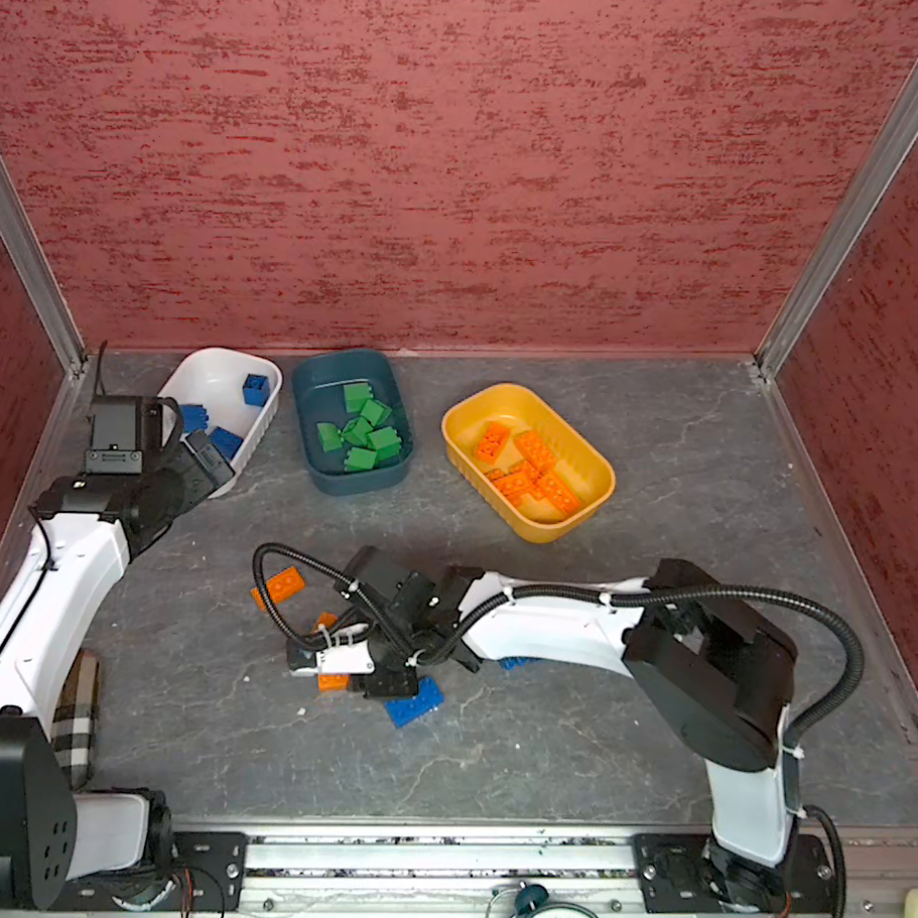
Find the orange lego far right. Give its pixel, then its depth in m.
(543, 457), 1.080 m
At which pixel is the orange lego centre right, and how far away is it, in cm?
(519, 491), 104.5 cm
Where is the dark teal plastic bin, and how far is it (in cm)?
(358, 436), 110.4 cm
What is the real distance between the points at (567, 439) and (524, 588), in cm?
49.4
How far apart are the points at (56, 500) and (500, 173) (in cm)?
71.1
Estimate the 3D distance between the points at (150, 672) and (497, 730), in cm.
42.6
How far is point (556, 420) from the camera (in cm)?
107.9
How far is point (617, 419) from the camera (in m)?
1.16
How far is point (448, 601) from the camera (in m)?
0.66
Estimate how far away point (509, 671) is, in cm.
89.9
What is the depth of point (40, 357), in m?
1.20
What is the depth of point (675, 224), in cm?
106.3
